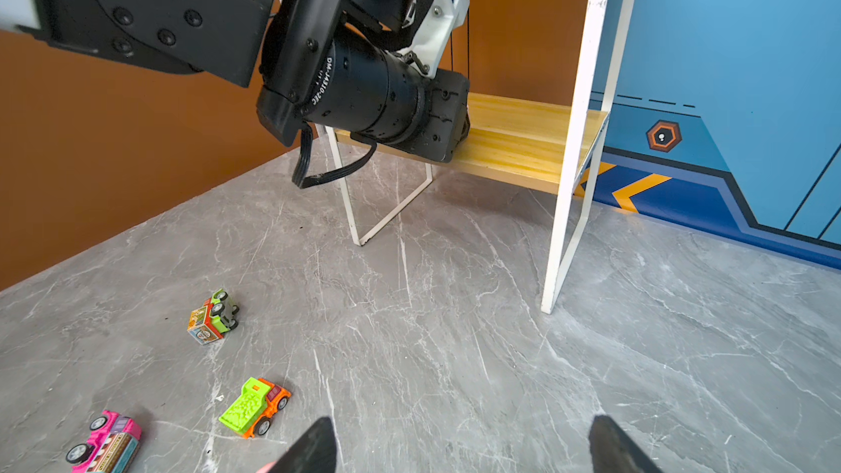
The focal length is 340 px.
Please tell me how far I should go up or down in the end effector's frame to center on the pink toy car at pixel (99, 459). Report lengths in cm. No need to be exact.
Down: 18 cm
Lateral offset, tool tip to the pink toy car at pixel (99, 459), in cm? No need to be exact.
Left: 29 cm
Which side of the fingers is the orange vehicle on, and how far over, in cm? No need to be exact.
Left: 17 cm
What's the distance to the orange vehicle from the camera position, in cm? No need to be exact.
Around 30 cm
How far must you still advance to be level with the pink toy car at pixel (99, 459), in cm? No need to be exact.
Around 11 cm
